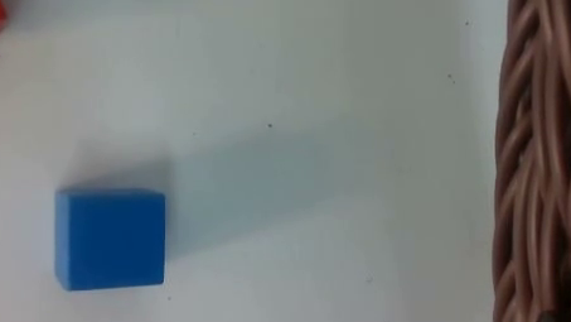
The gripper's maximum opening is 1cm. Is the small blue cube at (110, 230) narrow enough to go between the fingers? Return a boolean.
false

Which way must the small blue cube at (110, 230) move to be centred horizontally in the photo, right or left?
right

